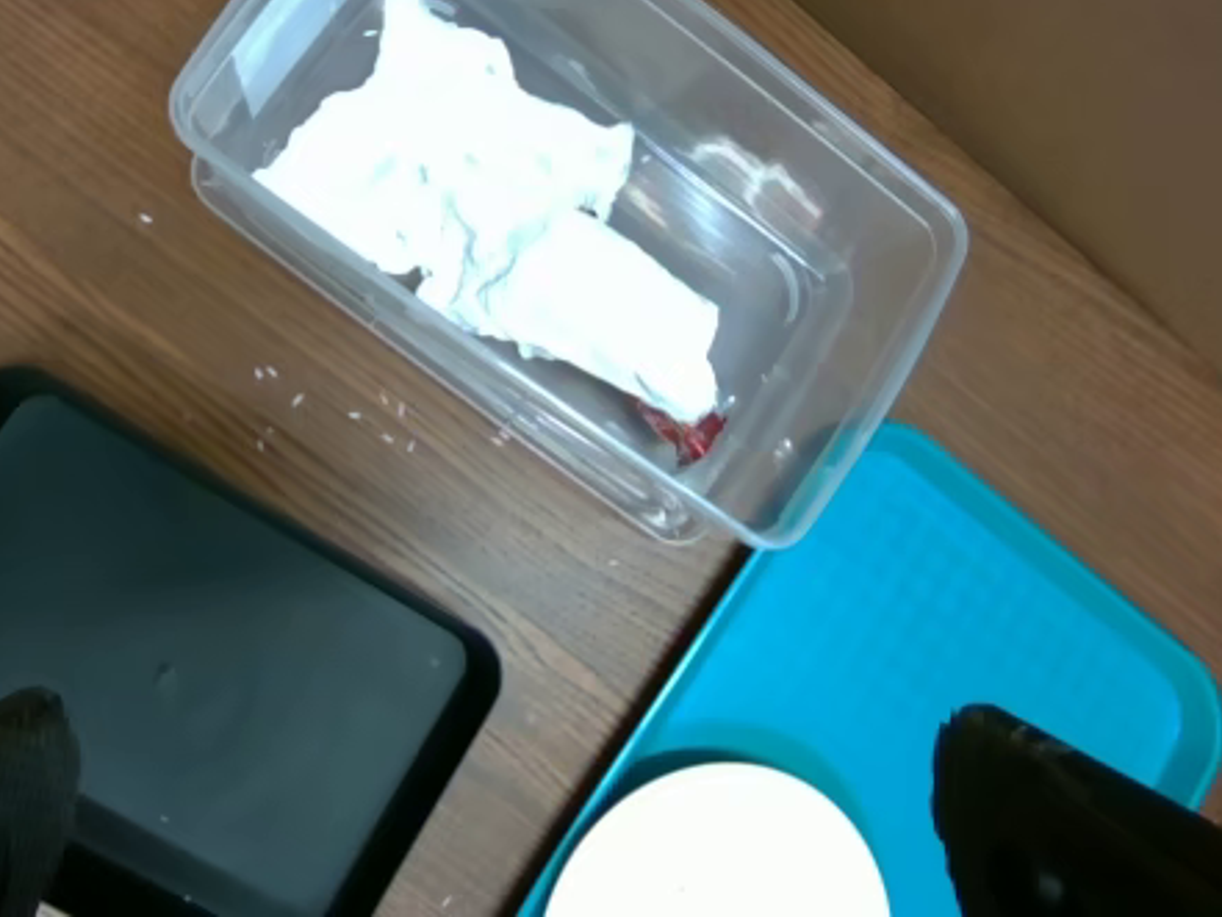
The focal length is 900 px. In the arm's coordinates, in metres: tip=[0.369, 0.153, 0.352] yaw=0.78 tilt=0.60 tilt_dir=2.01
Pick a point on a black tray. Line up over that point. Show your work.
Black tray: at (59, 566)
Going straight down, the gripper lands at: (348, 560)
Offset right in the image ≈ -0.132 m
Offset up in the image ≈ -0.004 m
Image right, in the arm's axes = (cos(yaw), sin(yaw)) = (cos(0.78), sin(0.78)) = (0.711, 0.703)
Image up, in the arm's axes = (-sin(yaw), cos(yaw)) = (-0.703, 0.711)
Move = offset right × image right + offset up × image up = -0.132 × (0.711, 0.703) + (-0.004) × (-0.703, 0.711) = (-0.091, -0.096) m
Goal = tip + move = (0.369, 0.153) + (-0.091, -0.096) = (0.278, 0.057) m
Distance to move = √((-0.091)² + (-0.096)²) = 0.132 m
Lined up before moving (within 0.02 m)? 0.132 ≥ 0.02, so no
